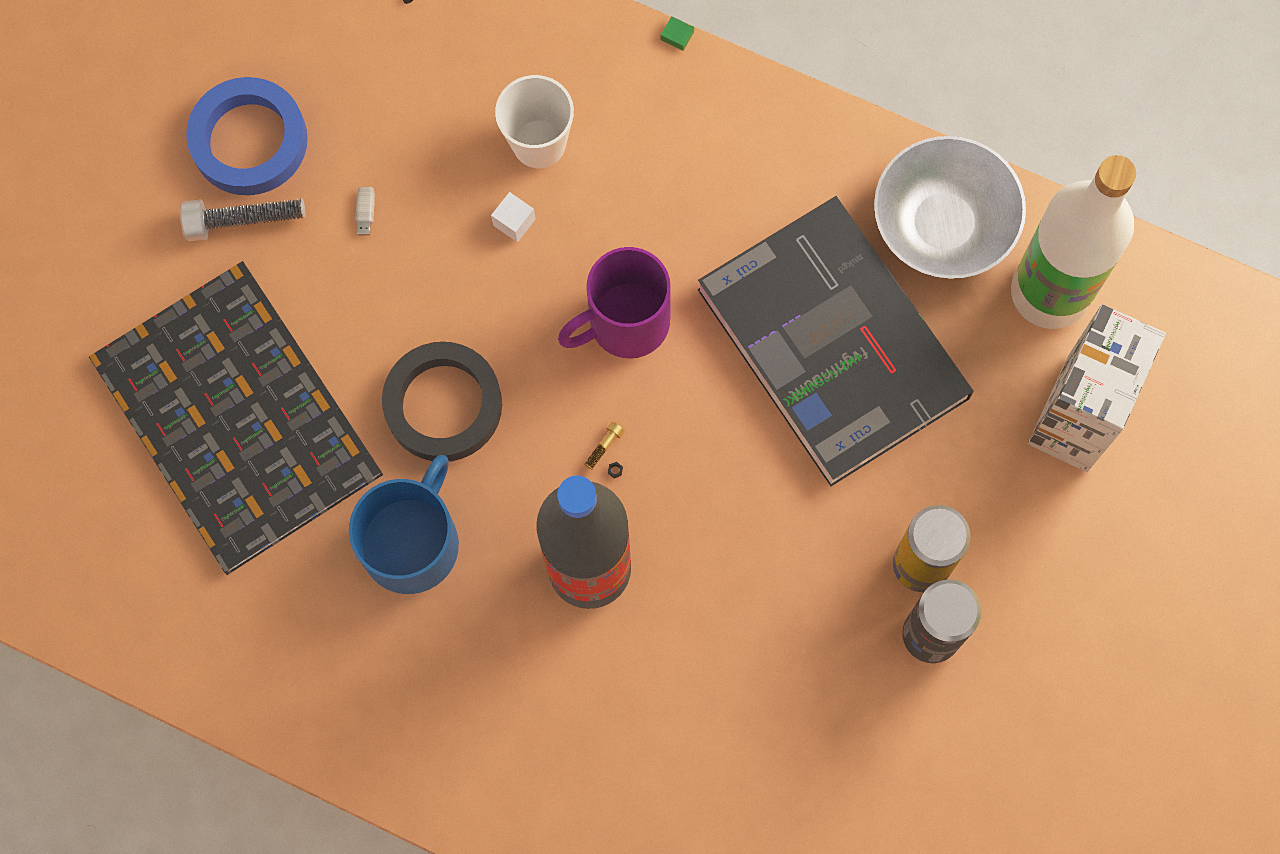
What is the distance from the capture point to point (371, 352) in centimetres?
199.1

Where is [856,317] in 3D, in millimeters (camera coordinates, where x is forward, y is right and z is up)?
(1965, 200, 101)

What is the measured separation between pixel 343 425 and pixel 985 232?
630mm

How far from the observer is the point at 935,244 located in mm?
2009

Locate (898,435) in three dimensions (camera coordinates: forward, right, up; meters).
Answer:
(1.936, 0.236, -0.008)

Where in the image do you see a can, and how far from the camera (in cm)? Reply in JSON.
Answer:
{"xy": [941, 621], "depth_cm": 178.6}

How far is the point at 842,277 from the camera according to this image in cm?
197.5

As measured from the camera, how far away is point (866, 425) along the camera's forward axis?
1938 mm

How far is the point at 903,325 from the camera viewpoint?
1962mm

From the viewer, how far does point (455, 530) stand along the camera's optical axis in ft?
6.308

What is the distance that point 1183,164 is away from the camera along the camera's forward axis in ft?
9.481

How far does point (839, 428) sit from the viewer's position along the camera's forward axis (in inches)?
76.30

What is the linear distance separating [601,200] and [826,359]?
0.269m

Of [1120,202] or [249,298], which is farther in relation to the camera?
[249,298]

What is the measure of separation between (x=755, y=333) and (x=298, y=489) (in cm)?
44.4

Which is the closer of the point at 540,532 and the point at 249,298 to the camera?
the point at 540,532

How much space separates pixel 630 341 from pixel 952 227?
33.4 centimetres
